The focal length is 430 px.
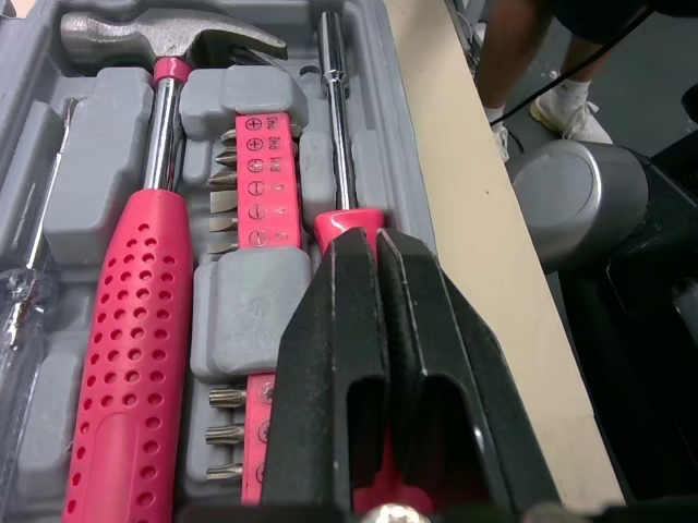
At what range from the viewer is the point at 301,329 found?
0.069 metres

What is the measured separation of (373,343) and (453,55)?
5.24 inches

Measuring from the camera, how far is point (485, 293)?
113 mm

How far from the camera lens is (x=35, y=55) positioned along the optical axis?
0.126m

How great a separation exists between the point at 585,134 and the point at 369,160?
1.067m

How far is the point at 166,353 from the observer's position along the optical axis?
0.091m

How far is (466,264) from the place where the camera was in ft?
0.380

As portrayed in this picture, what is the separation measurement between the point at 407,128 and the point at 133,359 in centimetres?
9.0

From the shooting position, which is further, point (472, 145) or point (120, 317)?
point (472, 145)

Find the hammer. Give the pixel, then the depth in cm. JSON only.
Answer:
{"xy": [130, 361], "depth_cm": 8.6}

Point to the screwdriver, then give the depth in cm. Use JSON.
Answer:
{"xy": [337, 131], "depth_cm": 12.4}

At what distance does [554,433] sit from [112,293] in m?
0.106

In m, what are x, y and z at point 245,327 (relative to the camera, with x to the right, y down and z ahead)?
(-0.022, 0.014, 0.091)

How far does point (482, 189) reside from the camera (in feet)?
0.420

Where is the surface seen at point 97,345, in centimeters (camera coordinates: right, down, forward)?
(-5.3, 1.8, 8.9)

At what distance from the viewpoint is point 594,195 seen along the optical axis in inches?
10.35

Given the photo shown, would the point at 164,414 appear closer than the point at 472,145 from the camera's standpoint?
Yes

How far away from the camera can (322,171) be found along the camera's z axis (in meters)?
0.117
